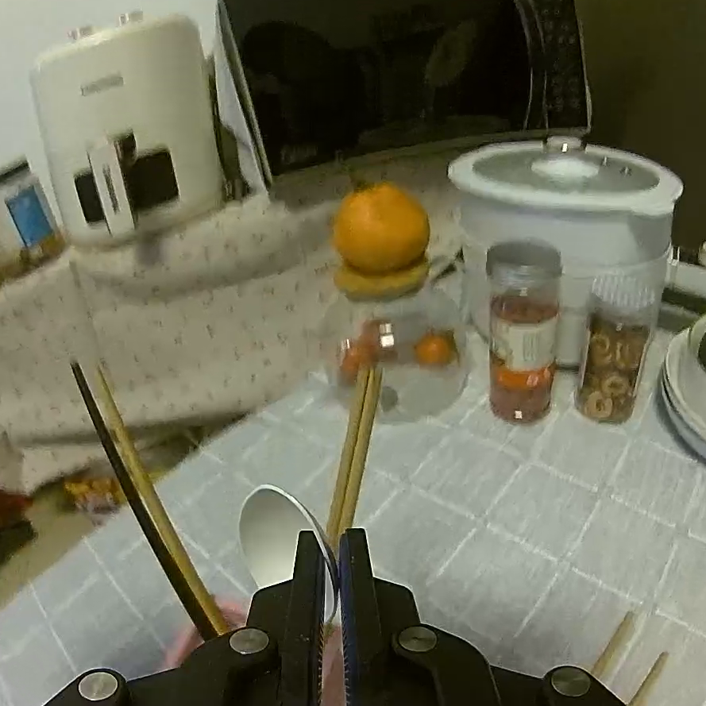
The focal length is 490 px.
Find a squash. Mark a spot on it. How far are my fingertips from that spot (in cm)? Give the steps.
Where the fingertips would meet: pixel (337, 553), depth ≈ 12.9 cm
Squash: pixel (380, 225), depth ≈ 35.3 cm
Forward = object depth − fingertip depth = 35.3 − 12.9 = 22.4 cm
Right of the fingertips ≈ 3.5 cm
Down from the fingertips ≈ -18.5 cm
Distance = √(forward² + right² + down²) = √(22.4² + 3.5² + (-18.5)²) = 29.3 cm
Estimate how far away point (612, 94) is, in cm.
60.4
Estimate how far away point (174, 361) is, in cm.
64.4
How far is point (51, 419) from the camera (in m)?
0.631
